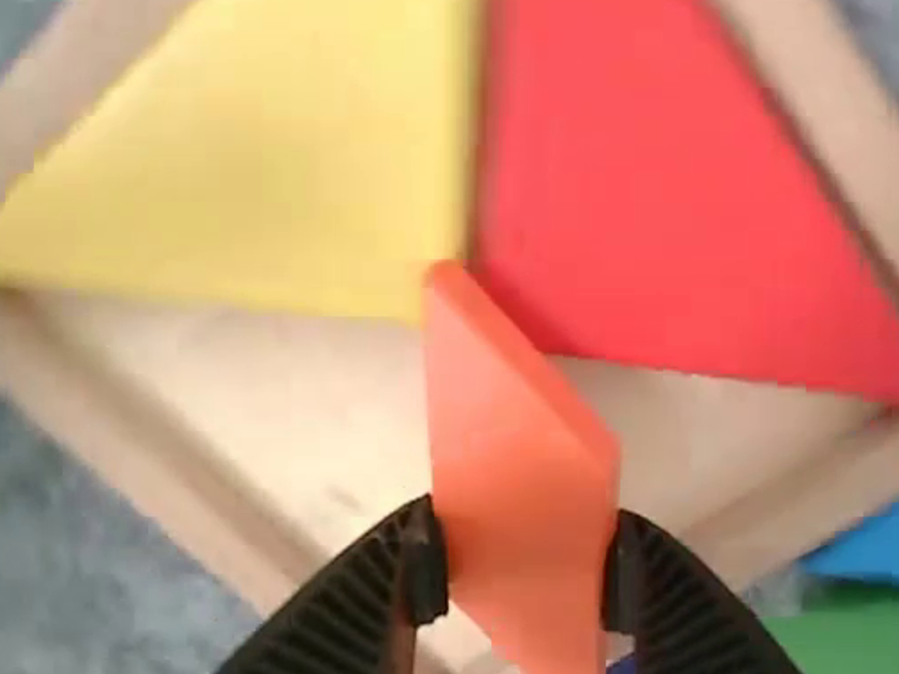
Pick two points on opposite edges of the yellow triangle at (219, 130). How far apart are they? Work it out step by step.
Physical span ≈ 5.0 cm
Edge pixels: (80, 120), (467, 150)
Apparent span = √((467 − 80)² + (150 − 120)²) = 388 px
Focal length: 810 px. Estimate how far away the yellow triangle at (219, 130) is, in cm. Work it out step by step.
Distance = focal length × physical span / apparent span = 810 × 5.0 / 388 = 10.4 cm
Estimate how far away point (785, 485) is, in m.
0.128
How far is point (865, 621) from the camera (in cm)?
13.7
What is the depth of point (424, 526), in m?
0.104
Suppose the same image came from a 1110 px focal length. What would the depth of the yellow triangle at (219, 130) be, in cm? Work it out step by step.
Distance = focal length × physical span / apparent span = 1110 × 5.0 / 388 = 14.3 cm
